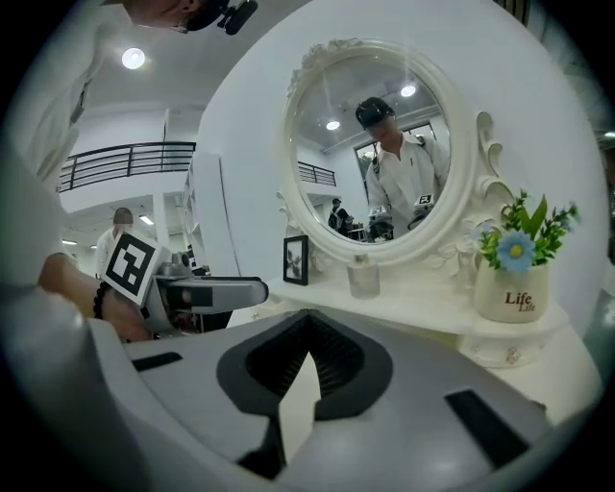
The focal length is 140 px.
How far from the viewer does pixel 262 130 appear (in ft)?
1.90

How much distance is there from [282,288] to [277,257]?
0.27 m

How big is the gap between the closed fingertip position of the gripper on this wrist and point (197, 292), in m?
0.10

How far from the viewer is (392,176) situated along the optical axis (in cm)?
29.9

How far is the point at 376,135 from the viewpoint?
29.8 cm

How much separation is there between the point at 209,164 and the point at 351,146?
53.10 inches

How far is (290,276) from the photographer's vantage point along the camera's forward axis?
481mm

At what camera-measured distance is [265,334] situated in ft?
0.23

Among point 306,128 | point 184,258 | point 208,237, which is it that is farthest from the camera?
point 208,237

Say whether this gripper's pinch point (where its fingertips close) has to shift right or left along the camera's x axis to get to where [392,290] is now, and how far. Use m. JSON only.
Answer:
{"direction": "right", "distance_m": 0.188}

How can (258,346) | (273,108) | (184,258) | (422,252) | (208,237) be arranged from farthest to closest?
(208,237)
(273,108)
(422,252)
(184,258)
(258,346)

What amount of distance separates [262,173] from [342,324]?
719 mm

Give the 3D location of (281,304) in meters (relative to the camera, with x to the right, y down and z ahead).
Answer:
(-0.083, 0.177, 0.384)

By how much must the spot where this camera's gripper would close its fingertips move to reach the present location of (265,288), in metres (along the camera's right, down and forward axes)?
(-0.041, -0.002, 0.041)

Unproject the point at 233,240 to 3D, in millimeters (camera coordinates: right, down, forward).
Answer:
(-693, -3, 1203)

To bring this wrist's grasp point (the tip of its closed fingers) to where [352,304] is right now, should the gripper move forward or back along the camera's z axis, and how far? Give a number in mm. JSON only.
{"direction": "forward", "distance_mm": 177}

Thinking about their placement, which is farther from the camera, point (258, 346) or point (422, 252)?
point (422, 252)

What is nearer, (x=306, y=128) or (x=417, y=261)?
(x=417, y=261)

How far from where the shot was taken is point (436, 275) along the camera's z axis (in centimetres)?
24.0

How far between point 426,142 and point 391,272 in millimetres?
297

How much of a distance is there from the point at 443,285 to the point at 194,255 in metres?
2.29

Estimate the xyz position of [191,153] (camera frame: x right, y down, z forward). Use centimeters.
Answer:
(-282.1, -208.4, 254.6)

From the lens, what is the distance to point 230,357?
4.8 cm

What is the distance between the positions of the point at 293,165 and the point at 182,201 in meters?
3.97

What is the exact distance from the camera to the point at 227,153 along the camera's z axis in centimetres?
97.9

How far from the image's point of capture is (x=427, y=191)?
0.25 metres
